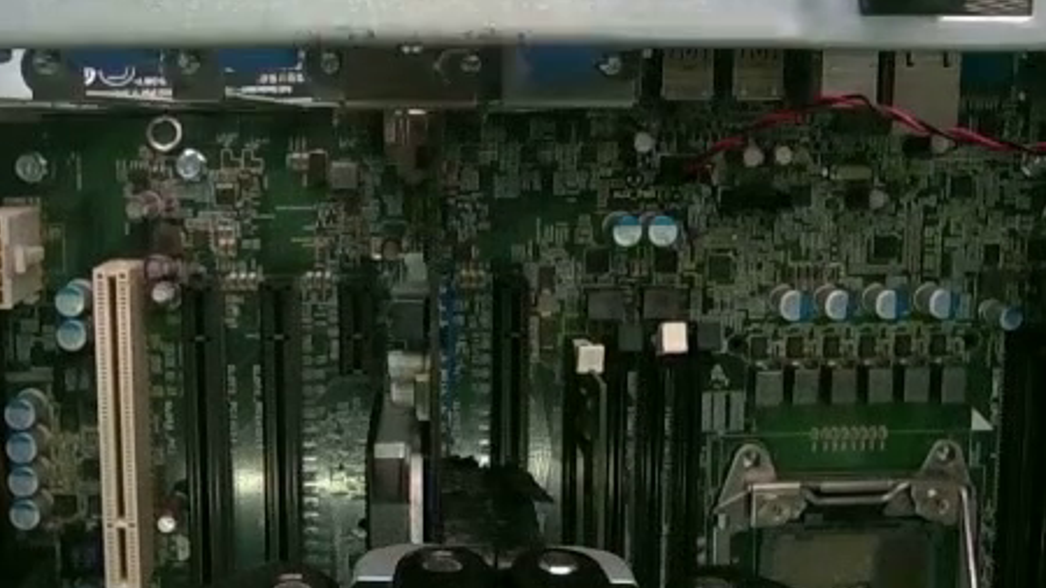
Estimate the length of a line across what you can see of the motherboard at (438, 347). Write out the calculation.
Actual size ≈ 27.4 cm
Opposite edges: (5, 342), (1004, 354)
Apparent size = √((1004 − 5)² + (354 − 342)²) = 999 px
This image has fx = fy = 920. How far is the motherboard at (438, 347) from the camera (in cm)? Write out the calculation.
Distance from the camera = focal length × actual size ÷ apparent size = 920 × 27.4 ÷ 999 = 25.2 cm
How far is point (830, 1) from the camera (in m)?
0.09
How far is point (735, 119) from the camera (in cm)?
24.3
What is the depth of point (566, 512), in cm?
25.2
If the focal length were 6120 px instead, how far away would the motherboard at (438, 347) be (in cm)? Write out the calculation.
Distance from the camera = focal length × actual size ÷ apparent size = 6120 × 27.4 ÷ 999 = 167.9 cm
